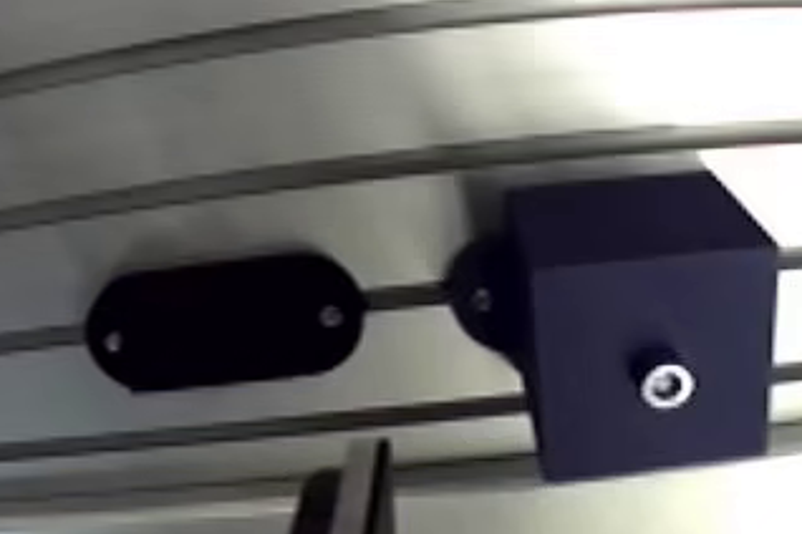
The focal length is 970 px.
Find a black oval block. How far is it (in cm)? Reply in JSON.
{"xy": [255, 318], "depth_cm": 33.5}
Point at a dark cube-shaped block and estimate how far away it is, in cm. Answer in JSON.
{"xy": [644, 250], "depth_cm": 27.6}
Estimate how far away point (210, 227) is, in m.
0.334
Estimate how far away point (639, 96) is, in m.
0.318
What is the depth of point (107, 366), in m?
0.342
